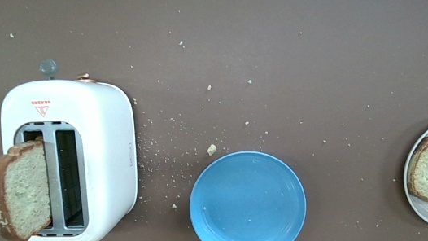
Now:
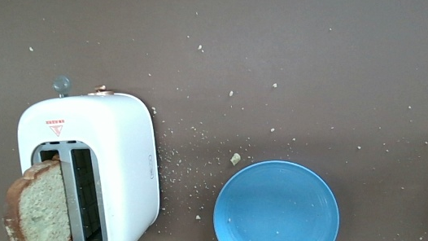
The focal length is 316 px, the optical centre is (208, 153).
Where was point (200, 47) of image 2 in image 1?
[181, 43]
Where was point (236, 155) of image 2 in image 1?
[212, 146]
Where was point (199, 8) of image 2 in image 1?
[181, 6]
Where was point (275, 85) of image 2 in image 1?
[250, 81]
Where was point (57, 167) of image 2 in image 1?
[40, 147]
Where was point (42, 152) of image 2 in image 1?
[25, 133]
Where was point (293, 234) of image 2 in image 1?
[264, 221]
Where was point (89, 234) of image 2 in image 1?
[68, 217]
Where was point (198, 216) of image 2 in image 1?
[174, 205]
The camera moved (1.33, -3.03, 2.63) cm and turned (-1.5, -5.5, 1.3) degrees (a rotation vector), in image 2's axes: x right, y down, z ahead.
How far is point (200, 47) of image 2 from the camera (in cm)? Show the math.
In image 1: (181, 43)
Lens distortion: small
Corrected for the turn = (181, 43) rotated by (1.5, 5.5, -1.3) degrees = (209, 34)
Disparity in y = 34 - 47 = -13 px
Pixels from centre = 34 - 153 = -119 px
Depth = (focal length × move down - pixels from centre × move ahead) / disparity = (316 × (-3.03) - (-119) × 2.63) / (-13) = (-957.48 - (-312.97)) / (-13) = -644.51 / (-13) = 49.6 cm
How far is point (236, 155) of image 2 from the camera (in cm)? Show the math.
In image 1: (212, 146)
Lens distortion: small
Corrected for the turn = (212, 146) rotated by (1.5, 5.5, -1.3) degrees = (242, 137)
Disparity in y = 137 - 155 = -18 px
Pixels from centre = 137 - 153 = -16 px
Depth = (focal length × move down - pixels from centre × move ahead) / disparity = (316 × (-3.03) - (-16) × 2.63) / (-18) = (-957.48 - (-42.08)) / (-18) = -915.4 / (-18) = 50.9 cm
